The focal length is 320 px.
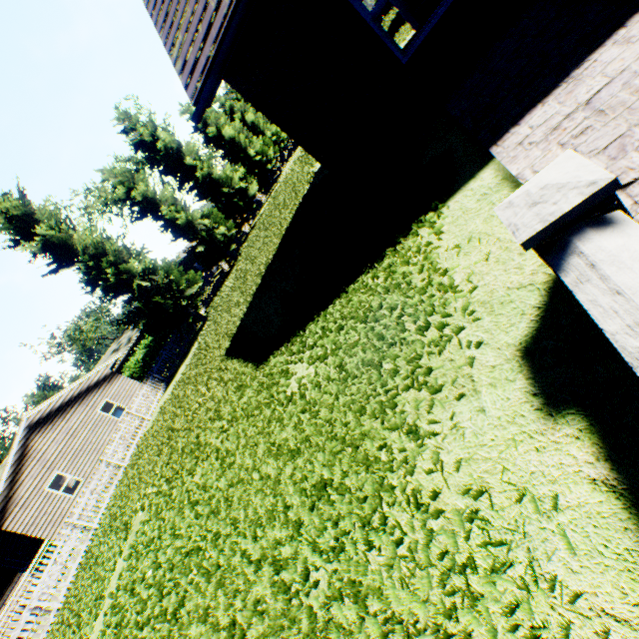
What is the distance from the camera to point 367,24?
4.92m

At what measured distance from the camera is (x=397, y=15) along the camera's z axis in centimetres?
2158

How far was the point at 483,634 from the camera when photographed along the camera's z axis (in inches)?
59.5

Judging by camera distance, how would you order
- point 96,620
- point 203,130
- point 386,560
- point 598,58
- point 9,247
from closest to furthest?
1. point 386,560
2. point 598,58
3. point 96,620
4. point 9,247
5. point 203,130

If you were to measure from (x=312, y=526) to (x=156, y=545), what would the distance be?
186 inches

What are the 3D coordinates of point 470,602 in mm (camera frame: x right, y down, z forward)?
(756, 1415, 1597)

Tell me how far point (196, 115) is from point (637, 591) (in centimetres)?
722

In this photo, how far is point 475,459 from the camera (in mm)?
2027

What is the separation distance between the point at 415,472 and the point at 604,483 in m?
1.09

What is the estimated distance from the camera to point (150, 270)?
17844 millimetres

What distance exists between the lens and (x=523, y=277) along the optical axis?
237 cm

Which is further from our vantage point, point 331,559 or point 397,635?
point 331,559

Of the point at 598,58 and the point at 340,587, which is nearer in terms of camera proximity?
the point at 340,587

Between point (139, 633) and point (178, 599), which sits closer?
point (178, 599)

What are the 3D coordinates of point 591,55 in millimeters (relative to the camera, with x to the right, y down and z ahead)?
(2363, -2294, 2775)

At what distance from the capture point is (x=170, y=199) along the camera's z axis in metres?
24.0

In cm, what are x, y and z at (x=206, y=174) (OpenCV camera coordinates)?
(-991, -1271, 2795)

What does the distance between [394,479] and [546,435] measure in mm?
1107

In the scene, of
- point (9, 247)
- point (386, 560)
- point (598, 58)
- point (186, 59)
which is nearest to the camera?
point (386, 560)

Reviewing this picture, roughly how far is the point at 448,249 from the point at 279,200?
20.4 meters

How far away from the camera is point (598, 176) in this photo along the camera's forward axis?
4.93 feet

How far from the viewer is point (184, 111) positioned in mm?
33594

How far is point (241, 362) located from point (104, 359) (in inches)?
1730
